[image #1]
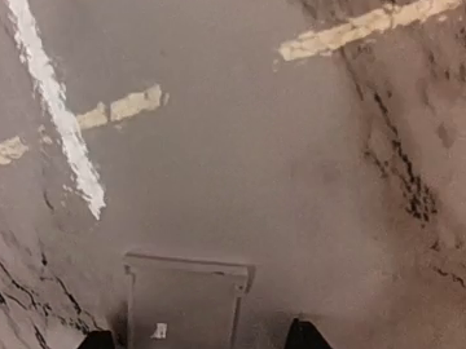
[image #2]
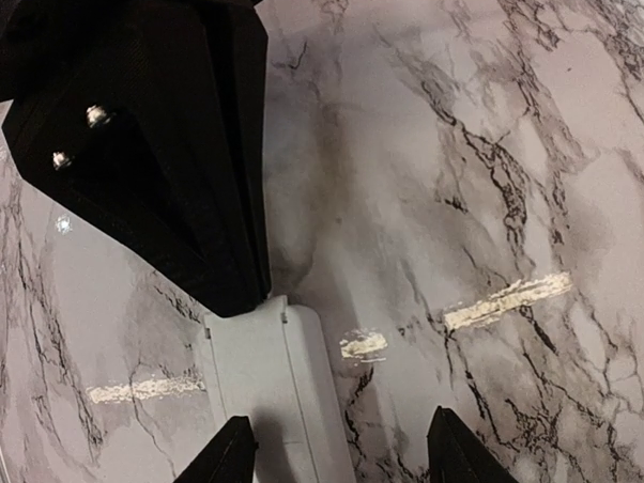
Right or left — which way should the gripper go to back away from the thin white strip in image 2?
left
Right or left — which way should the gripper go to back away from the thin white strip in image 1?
left
